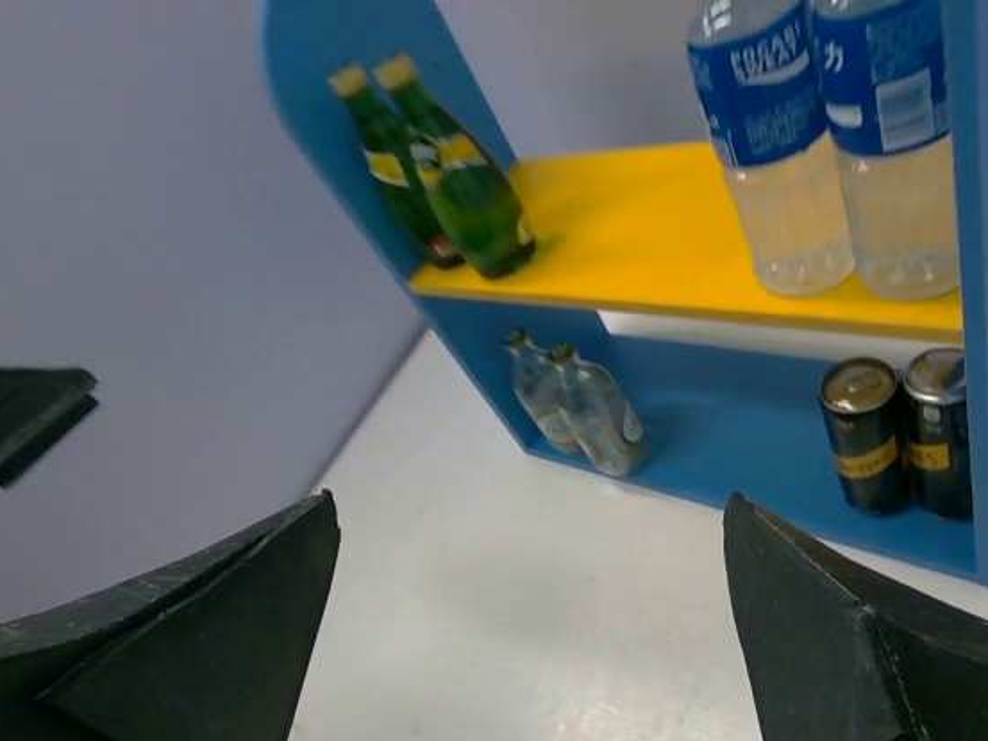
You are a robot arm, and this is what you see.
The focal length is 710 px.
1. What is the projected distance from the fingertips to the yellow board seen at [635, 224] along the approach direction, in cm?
Approx. 37.9 cm
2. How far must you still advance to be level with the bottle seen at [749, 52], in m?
Approx. 0.250 m
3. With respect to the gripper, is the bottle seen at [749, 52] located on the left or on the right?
Right
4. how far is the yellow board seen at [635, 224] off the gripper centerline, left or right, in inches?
Right 2.5 in
